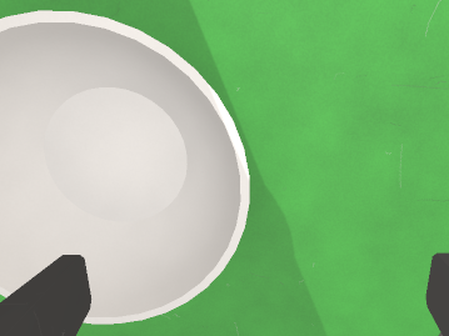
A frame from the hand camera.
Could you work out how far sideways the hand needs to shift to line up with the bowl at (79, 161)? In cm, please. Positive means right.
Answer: -7.3
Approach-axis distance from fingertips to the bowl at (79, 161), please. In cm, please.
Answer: 6.3
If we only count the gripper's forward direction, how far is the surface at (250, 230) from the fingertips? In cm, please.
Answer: 6.7
